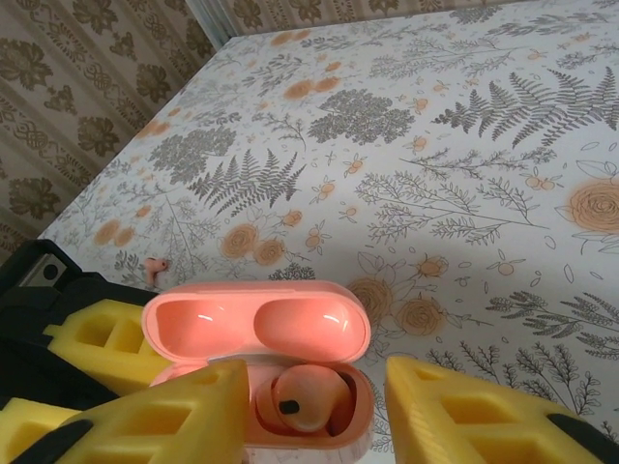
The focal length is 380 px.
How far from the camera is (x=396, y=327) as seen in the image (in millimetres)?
255

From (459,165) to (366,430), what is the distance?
27.3 cm

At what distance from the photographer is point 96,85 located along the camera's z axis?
62.2 centimetres

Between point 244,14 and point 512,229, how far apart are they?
2.198 feet

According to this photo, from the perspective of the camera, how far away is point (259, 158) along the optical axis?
0.44 meters

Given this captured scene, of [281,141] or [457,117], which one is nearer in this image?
[457,117]

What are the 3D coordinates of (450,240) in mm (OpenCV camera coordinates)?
(101, 6, 278)

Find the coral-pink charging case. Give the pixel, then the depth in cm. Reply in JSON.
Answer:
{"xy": [259, 327], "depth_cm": 9.7}

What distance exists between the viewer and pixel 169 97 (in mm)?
723

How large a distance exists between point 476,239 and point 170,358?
23.1 cm

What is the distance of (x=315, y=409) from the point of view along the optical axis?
8.6 centimetres

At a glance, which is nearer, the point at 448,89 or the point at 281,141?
the point at 448,89

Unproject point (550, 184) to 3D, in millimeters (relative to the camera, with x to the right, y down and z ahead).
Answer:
(173, -35, 272)

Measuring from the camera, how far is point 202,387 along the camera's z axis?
76 mm

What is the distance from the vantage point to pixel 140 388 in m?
0.11

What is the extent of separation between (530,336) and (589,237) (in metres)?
0.08

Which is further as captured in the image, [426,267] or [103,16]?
[103,16]

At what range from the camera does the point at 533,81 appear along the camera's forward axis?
339 mm
